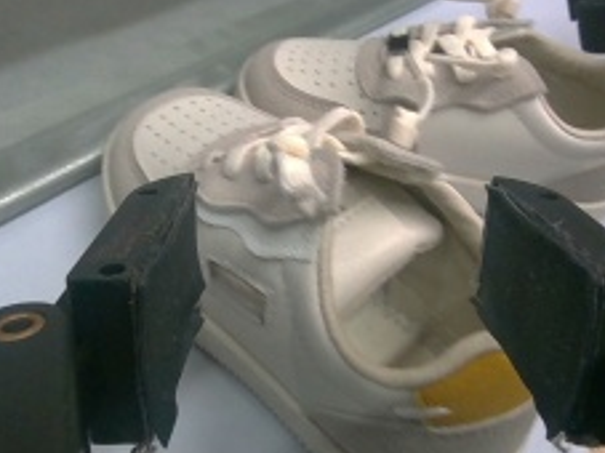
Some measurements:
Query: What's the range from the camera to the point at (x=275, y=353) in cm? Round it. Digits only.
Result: 15
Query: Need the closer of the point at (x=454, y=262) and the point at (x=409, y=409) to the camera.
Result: point at (x=409, y=409)
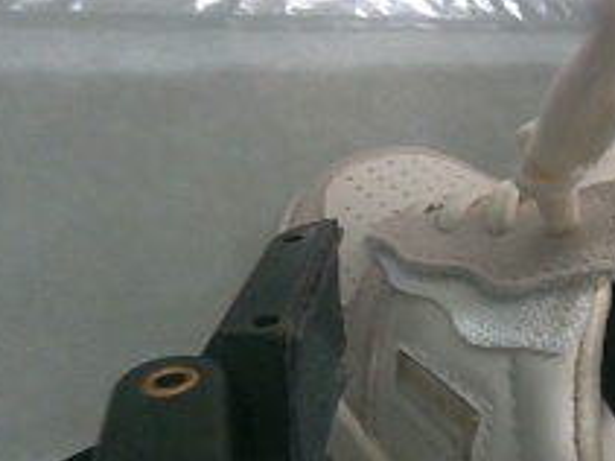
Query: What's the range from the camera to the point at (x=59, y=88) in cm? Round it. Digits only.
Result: 22
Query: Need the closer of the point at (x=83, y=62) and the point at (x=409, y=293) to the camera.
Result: point at (x=409, y=293)
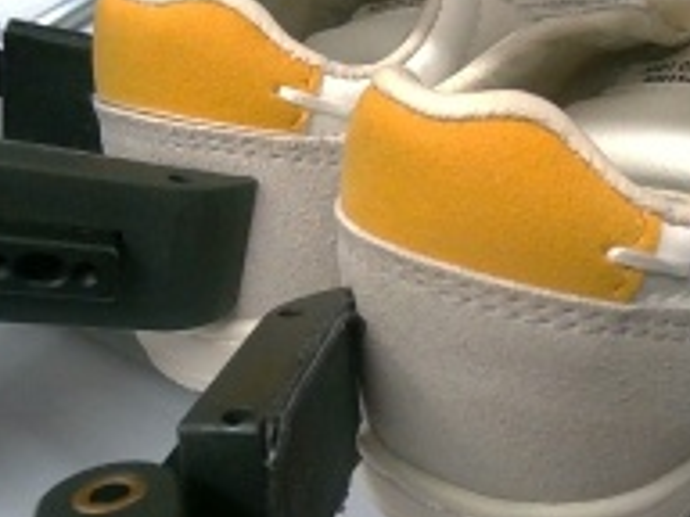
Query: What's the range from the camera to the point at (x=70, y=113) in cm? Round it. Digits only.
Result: 18
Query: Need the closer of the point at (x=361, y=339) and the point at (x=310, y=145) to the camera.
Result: point at (x=361, y=339)
